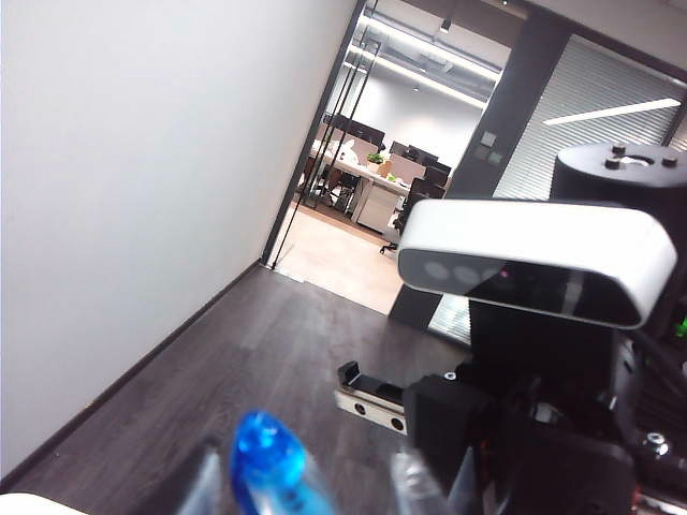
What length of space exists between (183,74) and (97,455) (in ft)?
3.511

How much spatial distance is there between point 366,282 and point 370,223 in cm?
126.1

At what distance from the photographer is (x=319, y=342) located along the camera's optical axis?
2576mm

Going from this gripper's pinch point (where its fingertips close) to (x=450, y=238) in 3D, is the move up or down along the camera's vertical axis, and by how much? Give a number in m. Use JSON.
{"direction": "up", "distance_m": 0.044}

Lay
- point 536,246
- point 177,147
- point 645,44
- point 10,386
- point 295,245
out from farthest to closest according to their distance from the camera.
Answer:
point 295,245 > point 645,44 > point 177,147 > point 10,386 > point 536,246

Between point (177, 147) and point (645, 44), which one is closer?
point (177, 147)

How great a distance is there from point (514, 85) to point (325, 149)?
2190 millimetres

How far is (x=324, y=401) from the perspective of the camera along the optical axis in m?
2.075

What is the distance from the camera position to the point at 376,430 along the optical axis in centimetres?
203.5

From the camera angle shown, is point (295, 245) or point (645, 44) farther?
point (295, 245)

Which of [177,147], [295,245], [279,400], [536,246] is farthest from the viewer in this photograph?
[295,245]

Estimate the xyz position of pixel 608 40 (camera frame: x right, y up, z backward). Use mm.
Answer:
(1485, 1272, -2845)

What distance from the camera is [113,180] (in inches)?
44.32

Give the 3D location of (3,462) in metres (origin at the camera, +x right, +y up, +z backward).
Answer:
(-0.819, -0.480, -1.138)

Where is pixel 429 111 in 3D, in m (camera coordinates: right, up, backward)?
(0.733, 1.402, -4.627)

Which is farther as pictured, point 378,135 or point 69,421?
point 378,135

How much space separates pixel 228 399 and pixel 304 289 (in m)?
1.419

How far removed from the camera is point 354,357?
2.579 metres

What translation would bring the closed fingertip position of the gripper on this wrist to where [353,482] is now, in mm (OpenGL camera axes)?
(13, -740, -1607)

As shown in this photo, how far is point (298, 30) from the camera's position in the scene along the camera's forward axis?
200.8cm

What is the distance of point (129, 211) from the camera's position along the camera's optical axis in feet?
4.085

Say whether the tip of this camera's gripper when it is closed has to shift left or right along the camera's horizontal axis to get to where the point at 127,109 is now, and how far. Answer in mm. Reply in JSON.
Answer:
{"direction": "left", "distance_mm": 483}

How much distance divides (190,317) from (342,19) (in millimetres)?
1785

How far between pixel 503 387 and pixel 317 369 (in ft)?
7.184

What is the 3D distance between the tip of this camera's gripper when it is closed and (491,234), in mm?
77

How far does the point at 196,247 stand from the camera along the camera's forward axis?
6.003 ft

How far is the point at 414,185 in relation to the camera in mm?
4710
